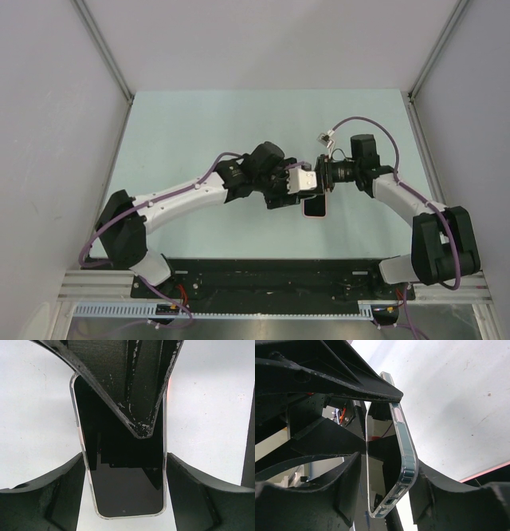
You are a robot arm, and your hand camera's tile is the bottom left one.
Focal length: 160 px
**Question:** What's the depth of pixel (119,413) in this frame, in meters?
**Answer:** 0.100

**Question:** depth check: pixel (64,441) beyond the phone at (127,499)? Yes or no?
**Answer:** Yes.

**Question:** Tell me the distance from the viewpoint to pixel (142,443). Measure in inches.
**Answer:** 5.5

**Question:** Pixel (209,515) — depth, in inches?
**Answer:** 2.7

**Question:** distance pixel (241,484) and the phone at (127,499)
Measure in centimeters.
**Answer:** 21.0

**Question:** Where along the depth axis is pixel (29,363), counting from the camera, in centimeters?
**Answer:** 34.2

